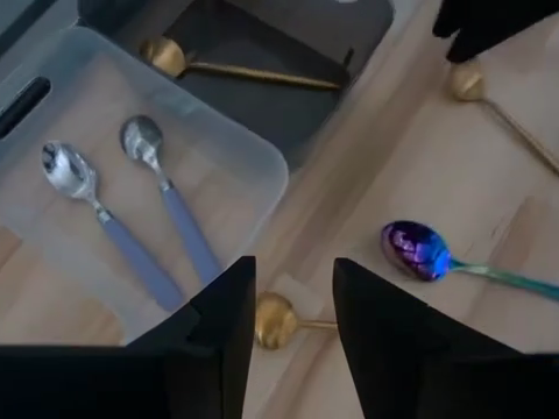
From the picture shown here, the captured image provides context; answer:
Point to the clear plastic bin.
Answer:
[30, 111]

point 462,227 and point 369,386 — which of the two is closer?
point 369,386

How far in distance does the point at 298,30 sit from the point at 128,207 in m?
0.216

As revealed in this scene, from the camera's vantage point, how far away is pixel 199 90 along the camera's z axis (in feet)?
1.090

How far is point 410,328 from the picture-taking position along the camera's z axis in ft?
0.218

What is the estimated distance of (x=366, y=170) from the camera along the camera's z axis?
317mm

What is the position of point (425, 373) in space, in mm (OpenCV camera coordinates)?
(23, 26, 60)

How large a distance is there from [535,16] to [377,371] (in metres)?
0.200

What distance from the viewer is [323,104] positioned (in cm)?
33.2

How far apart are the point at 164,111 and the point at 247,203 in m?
0.111

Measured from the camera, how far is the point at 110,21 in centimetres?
28.9

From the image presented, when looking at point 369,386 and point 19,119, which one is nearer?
point 369,386

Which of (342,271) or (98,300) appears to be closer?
(342,271)

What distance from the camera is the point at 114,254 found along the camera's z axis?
0.956ft

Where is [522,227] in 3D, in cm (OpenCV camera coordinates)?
(19.5, 1.5, 30.7)

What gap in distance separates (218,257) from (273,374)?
0.095 meters

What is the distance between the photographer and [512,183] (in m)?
0.317

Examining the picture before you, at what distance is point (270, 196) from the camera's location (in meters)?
0.308
